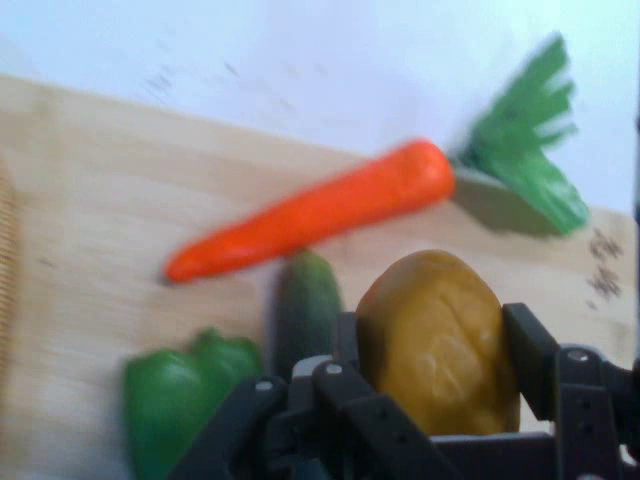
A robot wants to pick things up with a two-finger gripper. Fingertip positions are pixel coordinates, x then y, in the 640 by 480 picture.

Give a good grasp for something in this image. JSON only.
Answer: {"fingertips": [[483, 84], [571, 161]]}

